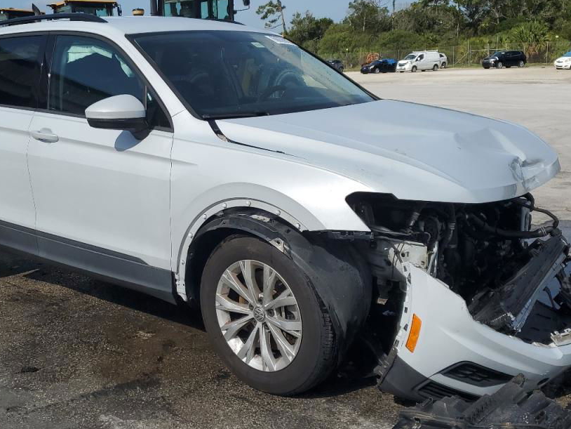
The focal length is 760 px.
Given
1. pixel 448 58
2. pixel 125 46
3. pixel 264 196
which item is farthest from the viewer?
pixel 448 58

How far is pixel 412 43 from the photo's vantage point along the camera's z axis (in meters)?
74.8

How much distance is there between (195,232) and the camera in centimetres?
383

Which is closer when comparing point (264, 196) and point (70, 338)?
point (264, 196)

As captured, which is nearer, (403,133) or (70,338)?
(403,133)

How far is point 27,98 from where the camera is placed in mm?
4746

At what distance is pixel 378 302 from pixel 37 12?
4937 mm

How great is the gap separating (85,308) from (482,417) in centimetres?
293

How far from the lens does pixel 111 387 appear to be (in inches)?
153

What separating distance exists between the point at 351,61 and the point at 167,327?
6974 centimetres

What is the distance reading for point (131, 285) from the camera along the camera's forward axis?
4238 mm

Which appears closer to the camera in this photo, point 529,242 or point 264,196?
point 264,196

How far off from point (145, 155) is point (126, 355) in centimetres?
115

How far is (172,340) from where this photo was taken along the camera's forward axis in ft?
14.7

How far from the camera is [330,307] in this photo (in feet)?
11.1

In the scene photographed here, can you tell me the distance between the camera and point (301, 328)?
3.47 m

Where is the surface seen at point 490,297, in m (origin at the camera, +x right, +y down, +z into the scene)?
(0.93, 0.38, 3.54)

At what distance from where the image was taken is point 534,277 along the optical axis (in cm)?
372

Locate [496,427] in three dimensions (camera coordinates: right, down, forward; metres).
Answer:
(0.80, 0.81, 2.96)

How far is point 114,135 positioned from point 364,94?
175 centimetres

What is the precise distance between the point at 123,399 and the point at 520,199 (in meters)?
2.31

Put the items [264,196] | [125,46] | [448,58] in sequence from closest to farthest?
[264,196] < [125,46] < [448,58]

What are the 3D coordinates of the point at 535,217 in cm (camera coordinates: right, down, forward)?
(231, 2, 719)
